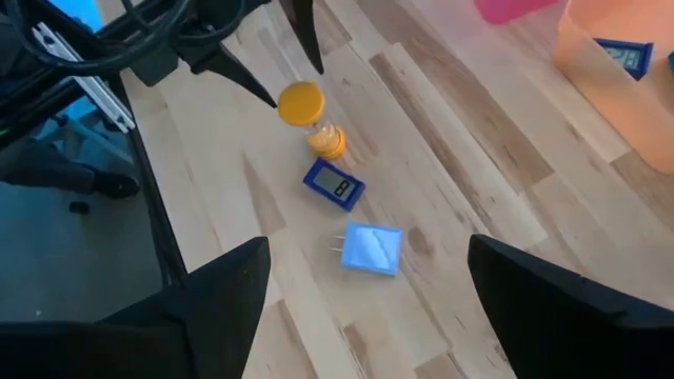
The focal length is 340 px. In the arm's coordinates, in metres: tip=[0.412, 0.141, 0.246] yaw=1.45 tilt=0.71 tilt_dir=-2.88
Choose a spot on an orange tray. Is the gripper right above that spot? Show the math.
Orange tray: pixel (635, 103)
Spot straight below the gripper: (430, 277)
Gap right in the picture ≈ 0.190 m
Gap up in the picture ≈ 0.147 m
Picture right, in the arm's axes = (cos(yaw), sin(yaw)) = (cos(1.45), sin(1.45)) = (0.121, 0.993)
Picture up, in the arm's axes = (-sin(yaw), cos(yaw)) = (-0.993, 0.121)
Move = gap right * picture right + gap up * picture up = 0.190 * (0.121, 0.993) + 0.147 * (-0.993, 0.121) = (-0.123, 0.206) m
Target = tip + move = (0.412, 0.141) + (-0.123, 0.206) = (0.289, 0.347) m
Length of the move = sqrt((-0.123)^2 + 0.206^2) = 0.240 m
Lined up (within 0.02 m)? 0.240 >= 0.02, so no
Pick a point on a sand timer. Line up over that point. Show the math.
Sand timer: pixel (302, 98)
Spot straight below the gripper: (430, 277)
Gap right in the picture ≈ -0.097 m
Gap up in the picture ≈ 0.157 m
Picture right, in the arm's axes = (cos(yaw), sin(yaw)) = (cos(1.45), sin(1.45)) = (0.121, 0.993)
Picture up, in the arm's axes = (-sin(yaw), cos(yaw)) = (-0.993, 0.121)
Move = gap right * picture right + gap up * picture up = -0.097 * (0.121, 0.993) + 0.157 * (-0.993, 0.121) = (-0.168, -0.077) m
Target = tip + move = (0.412, 0.141) + (-0.168, -0.077) = (0.244, 0.064) m
Length of the move = sqrt((-0.168)^2 + (-0.077)^2) = 0.185 m
Lined up already (within 0.02 m)? 0.185 >= 0.02, so no
